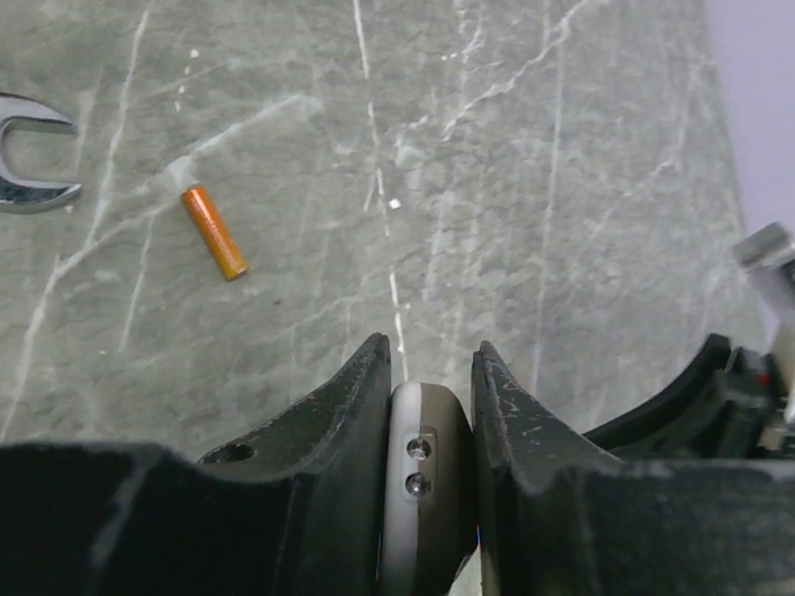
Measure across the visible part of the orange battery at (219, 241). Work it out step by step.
Real size ~ 4.3 cm
Edges: (189, 187), (238, 275)
Size in pixels = sqrt((238 - 189)**2 + (275 - 187)**2) = 101 px
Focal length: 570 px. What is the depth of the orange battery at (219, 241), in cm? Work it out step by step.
Distance = focal length * real size / size in pixels = 570 * 4.3 / 101 = 24.3 cm
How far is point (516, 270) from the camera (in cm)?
40.7
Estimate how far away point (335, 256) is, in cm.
30.5
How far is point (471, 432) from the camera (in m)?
0.122
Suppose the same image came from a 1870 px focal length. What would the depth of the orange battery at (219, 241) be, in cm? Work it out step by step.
Distance = focal length * real size / size in pixels = 1870 * 4.3 / 101 = 79.6 cm
